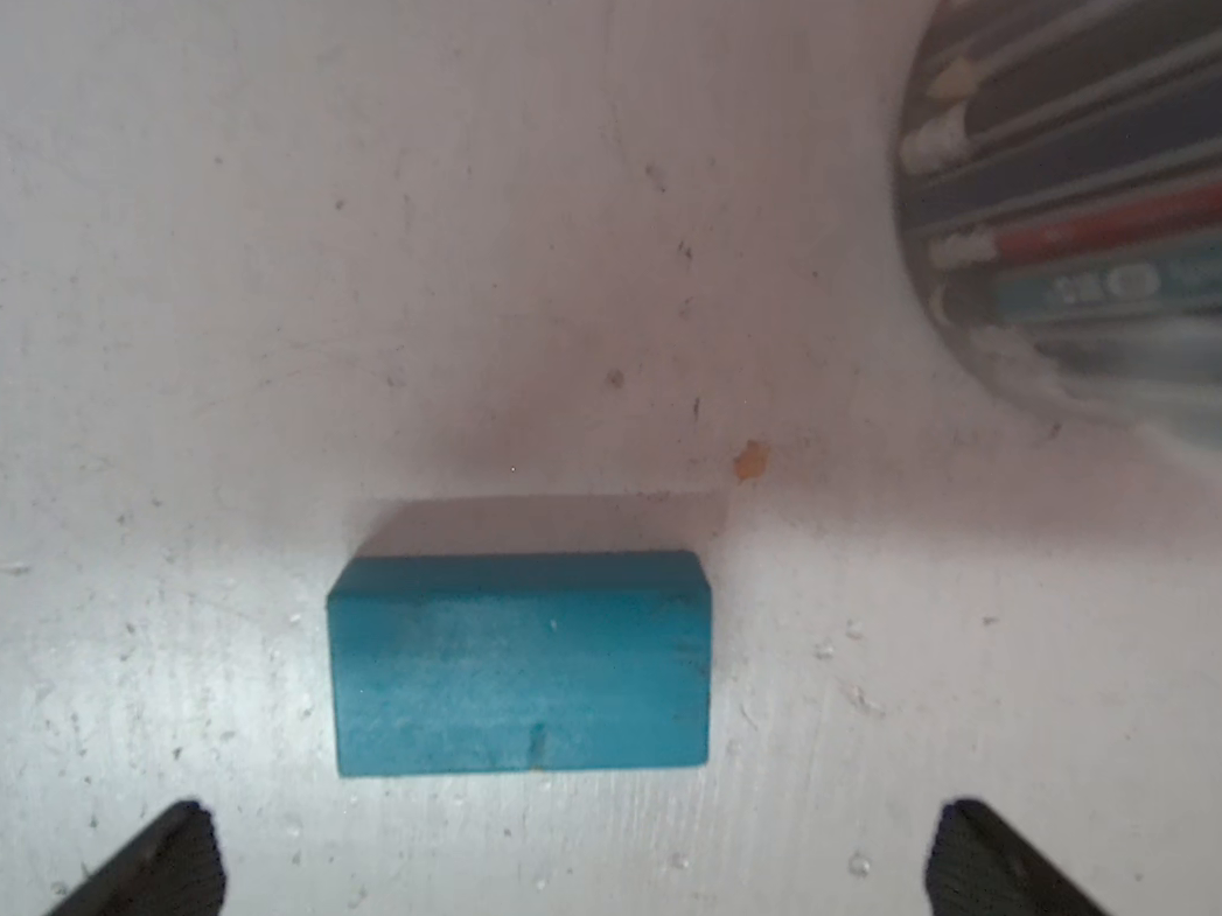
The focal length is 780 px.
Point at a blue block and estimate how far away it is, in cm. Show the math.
Position in the image: (521, 663)
Edge pixels: (331, 669), (711, 658)
Span in pixels = sqrt((711 - 331)^2 + (669 - 658)^2) = 380 px
Actual span: about 5.9 cm
Depth = focal length * actual span / span in pixels = 780 * 5.9 / 380 = 12.1 cm
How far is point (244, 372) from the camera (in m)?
0.128
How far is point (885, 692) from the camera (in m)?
0.142
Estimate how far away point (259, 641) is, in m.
0.136
